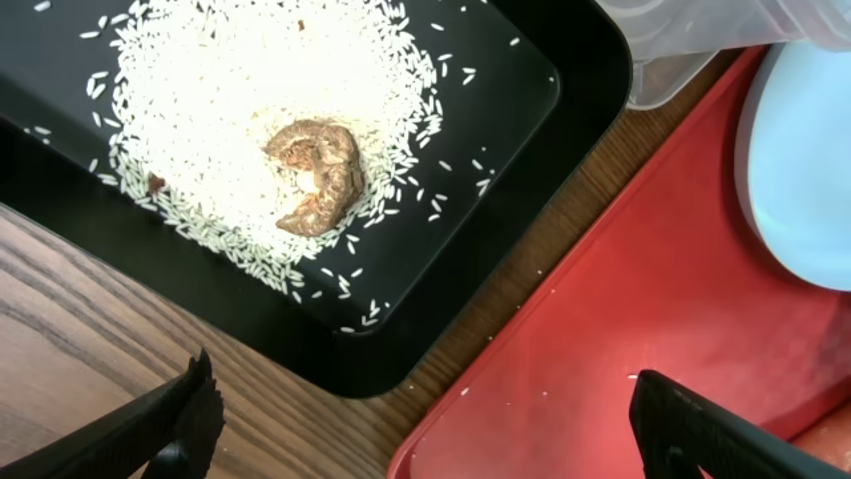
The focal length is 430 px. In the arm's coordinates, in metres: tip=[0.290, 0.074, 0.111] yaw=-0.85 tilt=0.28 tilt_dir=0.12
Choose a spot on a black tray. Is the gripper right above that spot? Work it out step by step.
Black tray: pixel (432, 260)
Spot straight below the gripper: (384, 254)
Offset right in the picture ≈ 0.024 m
Offset up in the picture ≈ -0.003 m
Picture right, in the arm's axes = (cos(yaw), sin(yaw)) = (cos(-0.85), sin(-0.85)) = (0.660, -0.751)
Picture up, in the arm's axes = (-sin(yaw), cos(yaw)) = (0.751, 0.660)
Move = offset right × picture right + offset up × picture up = 0.024 × (0.660, -0.751) + (-0.003) × (0.751, 0.660) = (0.014, -0.020) m
Goal = tip + move = (0.290, 0.074) + (0.014, -0.020) = (0.304, 0.054) m
Length of the move = √(0.014² + (-0.020)²) = 0.024 m
Lined up (within 0.02 m)? 0.024 ≥ 0.02, so no
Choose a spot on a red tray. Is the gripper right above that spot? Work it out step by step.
Red tray: pixel (669, 297)
Spot straight below the gripper: (384, 254)
Offset right in the picture ≈ 0.164 m
Offset up in the picture ≈ -0.031 m
Picture right, in the arm's axes = (cos(yaw), sin(yaw)) = (cos(-0.85), sin(-0.85)) = (0.660, -0.751)
Picture up, in the arm's axes = (-sin(yaw), cos(yaw)) = (0.751, 0.660)
Move = offset right × picture right + offset up × picture up = 0.164 × (0.660, -0.751) + (-0.031) × (0.751, 0.660) = (0.085, -0.144) m
Goal = tip + move = (0.290, 0.074) + (0.085, -0.144) = (0.375, -0.070) m
Length of the move = √(0.085² + (-0.144)²) = 0.167 m
Lined up (within 0.02 m)? 0.167 ≥ 0.02, so no
